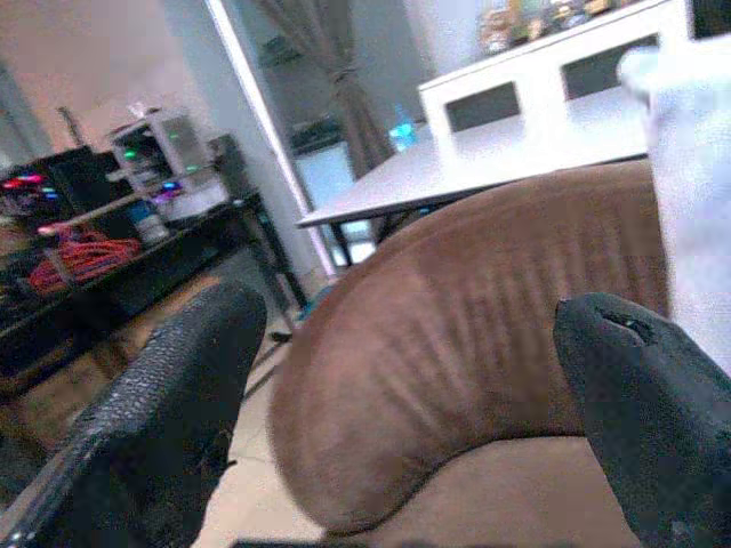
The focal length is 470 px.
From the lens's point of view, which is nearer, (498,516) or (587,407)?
(587,407)

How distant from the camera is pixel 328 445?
0.66 metres

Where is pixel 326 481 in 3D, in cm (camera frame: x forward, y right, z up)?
(66.3, -6.3, -29.6)

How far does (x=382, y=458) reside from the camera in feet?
2.29

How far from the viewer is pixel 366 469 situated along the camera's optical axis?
68.3 centimetres

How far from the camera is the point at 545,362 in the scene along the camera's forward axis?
697mm

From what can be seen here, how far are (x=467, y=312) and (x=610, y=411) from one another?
0.66m

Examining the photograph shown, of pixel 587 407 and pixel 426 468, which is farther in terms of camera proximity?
pixel 426 468

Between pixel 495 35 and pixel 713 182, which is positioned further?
pixel 495 35

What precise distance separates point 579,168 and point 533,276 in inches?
7.80

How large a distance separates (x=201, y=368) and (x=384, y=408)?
26.17 inches

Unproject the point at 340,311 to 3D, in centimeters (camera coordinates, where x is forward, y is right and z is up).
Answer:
(73.7, -4.6, -5.8)

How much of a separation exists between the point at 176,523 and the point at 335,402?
62.5 cm

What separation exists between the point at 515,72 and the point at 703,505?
1.44m

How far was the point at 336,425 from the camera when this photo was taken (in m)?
0.67

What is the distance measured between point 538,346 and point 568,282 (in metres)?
0.10

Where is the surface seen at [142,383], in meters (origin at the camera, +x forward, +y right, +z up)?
(0.065, -0.032, -0.015)

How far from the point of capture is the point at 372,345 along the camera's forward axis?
71.8cm

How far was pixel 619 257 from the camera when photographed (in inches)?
25.15

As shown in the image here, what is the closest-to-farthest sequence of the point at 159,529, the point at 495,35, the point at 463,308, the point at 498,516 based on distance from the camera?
the point at 159,529
the point at 498,516
the point at 463,308
the point at 495,35

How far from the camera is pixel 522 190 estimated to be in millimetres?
748

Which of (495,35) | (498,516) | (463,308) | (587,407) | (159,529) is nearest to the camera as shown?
(159,529)

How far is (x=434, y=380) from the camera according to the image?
736 millimetres
